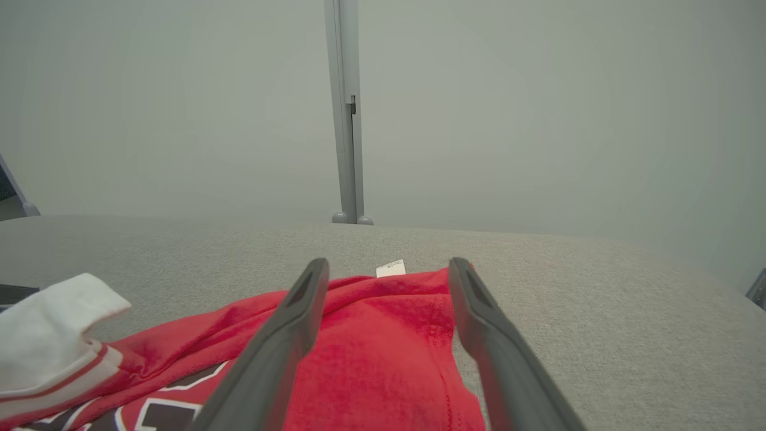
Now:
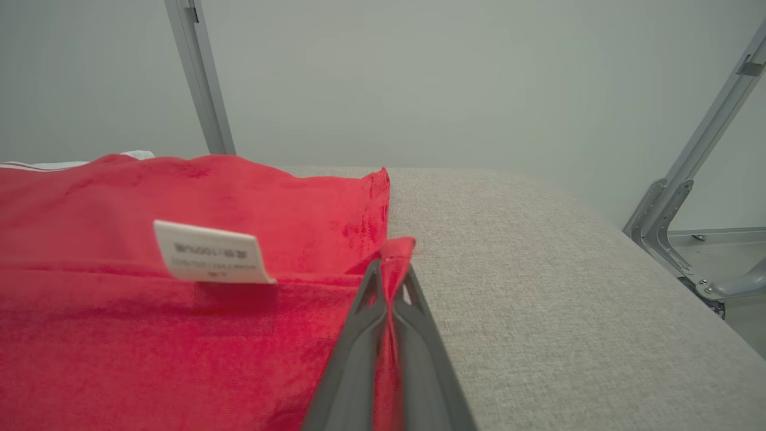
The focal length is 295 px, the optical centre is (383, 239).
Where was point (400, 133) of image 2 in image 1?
[508, 198]
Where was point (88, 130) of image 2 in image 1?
[252, 188]
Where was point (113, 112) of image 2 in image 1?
[274, 175]
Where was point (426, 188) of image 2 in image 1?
[569, 257]
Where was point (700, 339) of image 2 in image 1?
out of view
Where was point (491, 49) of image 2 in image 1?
[600, 128]
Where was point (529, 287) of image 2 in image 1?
[693, 349]
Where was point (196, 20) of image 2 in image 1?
[354, 112]
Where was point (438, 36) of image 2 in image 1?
[551, 118]
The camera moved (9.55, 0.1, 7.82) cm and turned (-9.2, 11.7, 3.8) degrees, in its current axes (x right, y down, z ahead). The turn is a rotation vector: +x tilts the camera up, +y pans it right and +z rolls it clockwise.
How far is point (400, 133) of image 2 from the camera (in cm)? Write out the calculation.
Same point in image 1: (508, 198)
Lens distortion: small
With the camera's turn undone = (508, 198) rotated by (9.2, -11.7, -3.8) degrees = (440, 146)
Disparity in x = 440 - 400 = 40 px
Pixels from centre = 440 - 383 = 57 px
Depth = (focal length * move right - pixels from centre * move ahead) / disparity = (295 * 9.55 - 57 * 7.82) / 40 = (2817.25 - 445.74) / 40 = 2371.51 / 40 = 59.3 cm
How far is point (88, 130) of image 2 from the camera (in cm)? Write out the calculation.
Same point in image 1: (252, 188)
Lens distortion: too large to triangulate
Depth: about 54.5 cm
